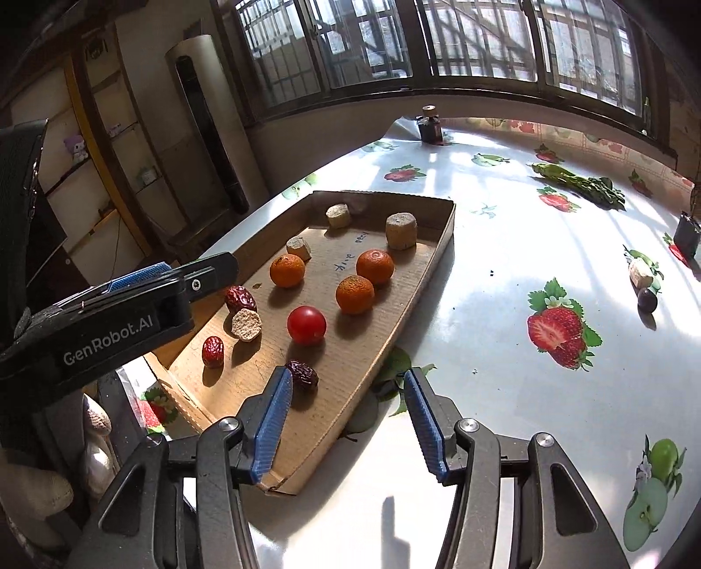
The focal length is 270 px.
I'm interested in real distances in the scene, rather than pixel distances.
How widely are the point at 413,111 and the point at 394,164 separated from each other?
0.918 m

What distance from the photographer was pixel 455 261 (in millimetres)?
246

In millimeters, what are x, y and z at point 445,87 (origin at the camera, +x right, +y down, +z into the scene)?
(497, -1080, 959)

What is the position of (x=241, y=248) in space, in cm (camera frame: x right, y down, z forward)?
(-12.2, -6.2, 29.1)

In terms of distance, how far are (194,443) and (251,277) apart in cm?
25.2

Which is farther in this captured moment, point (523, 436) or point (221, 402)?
point (221, 402)

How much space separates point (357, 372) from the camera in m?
0.186

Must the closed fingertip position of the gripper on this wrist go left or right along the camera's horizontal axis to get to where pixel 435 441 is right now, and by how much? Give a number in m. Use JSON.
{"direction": "right", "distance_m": 0.026}

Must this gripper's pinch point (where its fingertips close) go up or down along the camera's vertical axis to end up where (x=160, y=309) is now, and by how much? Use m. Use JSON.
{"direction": "up", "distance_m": 0.034}

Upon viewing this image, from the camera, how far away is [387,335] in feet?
0.668

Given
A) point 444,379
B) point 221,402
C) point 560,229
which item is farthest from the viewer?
point 560,229

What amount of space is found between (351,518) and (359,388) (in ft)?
0.267

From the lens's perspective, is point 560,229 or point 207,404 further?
point 560,229

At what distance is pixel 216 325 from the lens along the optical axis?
257 millimetres

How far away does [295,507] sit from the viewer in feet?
0.419

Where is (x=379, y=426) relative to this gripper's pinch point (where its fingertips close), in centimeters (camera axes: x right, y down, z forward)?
(2.0, 4.2, 2.8)

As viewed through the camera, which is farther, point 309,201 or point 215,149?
point 215,149

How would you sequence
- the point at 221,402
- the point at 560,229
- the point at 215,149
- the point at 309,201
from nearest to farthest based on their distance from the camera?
the point at 221,402, the point at 560,229, the point at 309,201, the point at 215,149

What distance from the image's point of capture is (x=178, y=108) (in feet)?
3.965

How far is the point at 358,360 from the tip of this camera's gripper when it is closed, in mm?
64

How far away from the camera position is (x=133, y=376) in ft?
0.713

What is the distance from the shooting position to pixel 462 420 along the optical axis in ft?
0.252

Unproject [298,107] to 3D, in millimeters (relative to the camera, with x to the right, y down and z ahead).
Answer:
(-328, -1341, 1470)

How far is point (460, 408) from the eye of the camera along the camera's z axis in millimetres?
151

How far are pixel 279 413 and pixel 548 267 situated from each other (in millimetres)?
265

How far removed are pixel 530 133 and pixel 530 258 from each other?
49.5cm

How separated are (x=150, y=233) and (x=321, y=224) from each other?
180.9cm
